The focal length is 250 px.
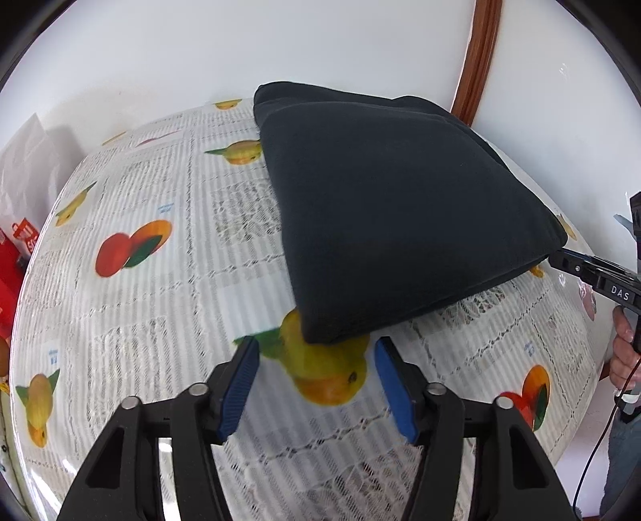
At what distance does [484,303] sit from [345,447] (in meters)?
0.14

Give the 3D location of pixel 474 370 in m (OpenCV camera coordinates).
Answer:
(0.105, 0.062, 0.131)

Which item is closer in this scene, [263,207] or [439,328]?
[439,328]

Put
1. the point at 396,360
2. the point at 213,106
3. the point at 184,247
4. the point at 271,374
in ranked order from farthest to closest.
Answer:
the point at 213,106 > the point at 184,247 > the point at 271,374 > the point at 396,360

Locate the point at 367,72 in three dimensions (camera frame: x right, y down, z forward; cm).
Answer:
(12.2, -48.2, 42.5)

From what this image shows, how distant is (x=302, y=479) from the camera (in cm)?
9.4

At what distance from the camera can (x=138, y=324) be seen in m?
0.13

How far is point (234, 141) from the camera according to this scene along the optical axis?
275 millimetres

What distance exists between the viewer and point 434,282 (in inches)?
4.32

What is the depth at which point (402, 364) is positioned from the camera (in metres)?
0.09

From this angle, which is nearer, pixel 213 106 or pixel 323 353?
pixel 323 353

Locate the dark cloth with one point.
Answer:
(385, 209)

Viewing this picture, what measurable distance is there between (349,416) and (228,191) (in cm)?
20.8

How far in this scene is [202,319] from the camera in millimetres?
142

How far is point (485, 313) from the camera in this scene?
0.15 metres

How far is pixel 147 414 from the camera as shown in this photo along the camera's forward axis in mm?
61

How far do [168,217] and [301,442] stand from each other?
20.8 centimetres

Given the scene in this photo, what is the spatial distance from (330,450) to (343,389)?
0.04m
